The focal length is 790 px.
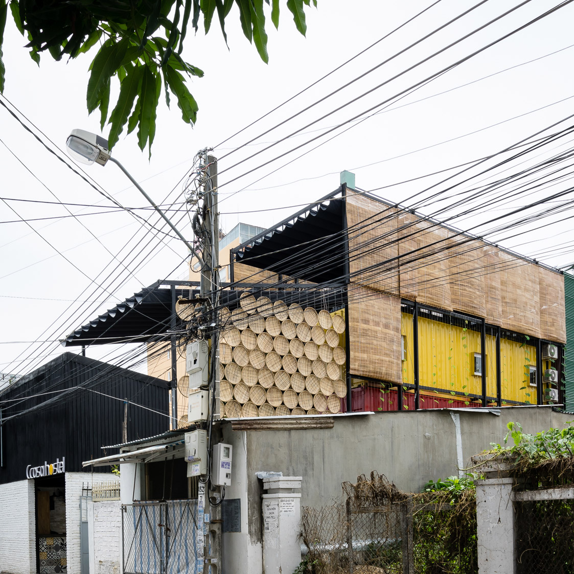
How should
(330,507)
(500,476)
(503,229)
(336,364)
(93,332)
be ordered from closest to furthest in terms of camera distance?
1. (500,476)
2. (503,229)
3. (330,507)
4. (336,364)
5. (93,332)

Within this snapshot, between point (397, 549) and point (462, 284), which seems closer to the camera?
point (397, 549)

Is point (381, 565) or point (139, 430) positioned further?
point (139, 430)

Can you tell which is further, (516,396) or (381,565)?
(516,396)

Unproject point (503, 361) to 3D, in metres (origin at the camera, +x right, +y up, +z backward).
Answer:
(6.11, -2.10, -22.24)

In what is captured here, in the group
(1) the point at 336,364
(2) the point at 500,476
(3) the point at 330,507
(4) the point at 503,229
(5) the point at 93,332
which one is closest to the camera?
(2) the point at 500,476

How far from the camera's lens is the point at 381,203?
18982 mm

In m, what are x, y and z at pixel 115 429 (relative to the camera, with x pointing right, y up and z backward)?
(-4.91, -4.08, -22.40)

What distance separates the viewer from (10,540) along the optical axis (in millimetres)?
26033

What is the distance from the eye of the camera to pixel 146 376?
2130 cm

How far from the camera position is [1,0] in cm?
303

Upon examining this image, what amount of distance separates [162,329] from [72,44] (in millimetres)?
17307

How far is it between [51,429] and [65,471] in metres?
1.97

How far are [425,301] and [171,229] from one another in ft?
28.5

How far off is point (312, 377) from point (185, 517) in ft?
14.3

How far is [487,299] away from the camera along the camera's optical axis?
21296 mm

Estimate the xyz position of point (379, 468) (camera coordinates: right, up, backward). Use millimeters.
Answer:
(1684, -3333, -14360)

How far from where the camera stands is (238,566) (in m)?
12.5

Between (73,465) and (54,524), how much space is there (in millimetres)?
3553

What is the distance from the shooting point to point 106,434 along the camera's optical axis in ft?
74.5

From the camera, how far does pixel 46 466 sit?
2539 centimetres

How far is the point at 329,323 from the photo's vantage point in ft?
56.3

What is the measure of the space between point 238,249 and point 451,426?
7369 mm
